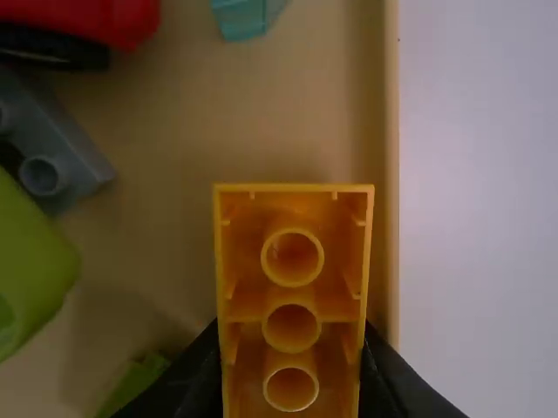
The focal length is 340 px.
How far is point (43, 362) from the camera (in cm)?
10.4
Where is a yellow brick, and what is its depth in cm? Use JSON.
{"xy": [292, 297], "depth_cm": 7.5}
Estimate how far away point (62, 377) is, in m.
0.11
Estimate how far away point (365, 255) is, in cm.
7.2
